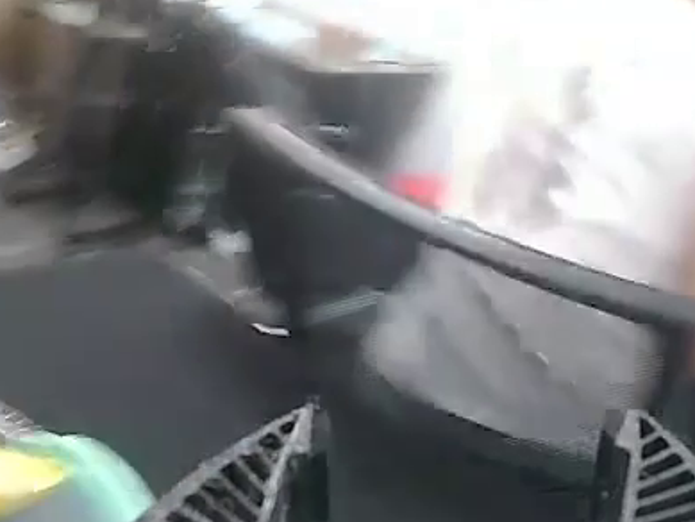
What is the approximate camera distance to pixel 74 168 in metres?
2.391

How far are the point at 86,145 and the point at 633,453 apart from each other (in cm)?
238.8

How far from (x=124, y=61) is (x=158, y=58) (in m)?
0.117

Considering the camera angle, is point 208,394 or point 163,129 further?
point 163,129

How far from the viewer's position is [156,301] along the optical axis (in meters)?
0.717

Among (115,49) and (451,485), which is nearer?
(451,485)

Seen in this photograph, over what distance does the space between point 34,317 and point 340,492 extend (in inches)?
11.47

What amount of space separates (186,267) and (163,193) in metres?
1.510

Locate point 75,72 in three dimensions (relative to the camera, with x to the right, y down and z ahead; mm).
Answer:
(-742, -516, 2295)

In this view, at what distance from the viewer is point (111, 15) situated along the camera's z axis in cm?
219.5

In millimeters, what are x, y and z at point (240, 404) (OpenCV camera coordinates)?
(-80, 108, 612)

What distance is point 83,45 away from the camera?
226.4cm

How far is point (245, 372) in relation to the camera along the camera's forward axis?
648mm

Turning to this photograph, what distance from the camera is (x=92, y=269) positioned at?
0.743 m

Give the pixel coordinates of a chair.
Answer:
(422, 251)

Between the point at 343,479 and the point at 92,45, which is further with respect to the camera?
the point at 92,45

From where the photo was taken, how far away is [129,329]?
2.201 feet

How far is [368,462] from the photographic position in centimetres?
58.0
